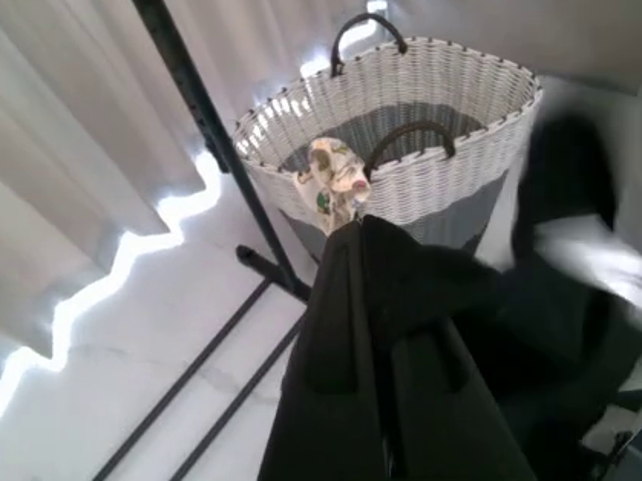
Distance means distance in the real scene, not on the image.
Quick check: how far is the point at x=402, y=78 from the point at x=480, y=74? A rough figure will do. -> 16 cm
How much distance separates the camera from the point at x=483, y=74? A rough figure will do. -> 88 cm
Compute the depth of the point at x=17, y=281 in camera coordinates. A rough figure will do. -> 117 cm
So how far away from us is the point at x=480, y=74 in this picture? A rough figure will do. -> 89 cm
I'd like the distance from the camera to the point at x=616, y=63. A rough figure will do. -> 130 cm
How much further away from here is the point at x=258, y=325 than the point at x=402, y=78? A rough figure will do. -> 17 cm
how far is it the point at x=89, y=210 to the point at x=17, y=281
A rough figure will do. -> 23 cm
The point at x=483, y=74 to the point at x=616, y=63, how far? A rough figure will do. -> 66 cm
